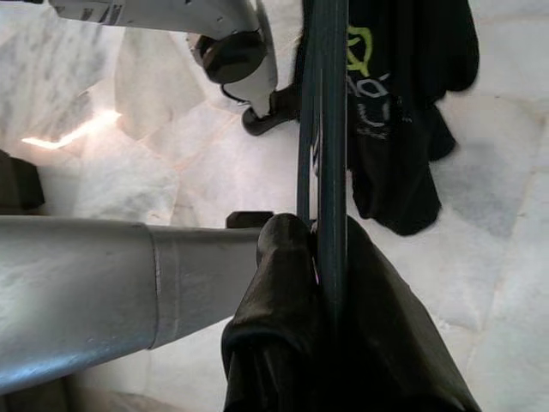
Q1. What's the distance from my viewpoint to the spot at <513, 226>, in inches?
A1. Roughly 23.9 in from the viewpoint.

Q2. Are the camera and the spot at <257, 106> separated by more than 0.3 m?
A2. yes

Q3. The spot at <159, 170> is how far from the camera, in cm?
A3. 83.7 cm or so.

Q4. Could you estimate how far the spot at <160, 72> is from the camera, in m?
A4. 0.851 m, roughly.

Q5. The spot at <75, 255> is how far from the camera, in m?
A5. About 0.170 m.

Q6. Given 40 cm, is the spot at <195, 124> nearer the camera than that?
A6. no

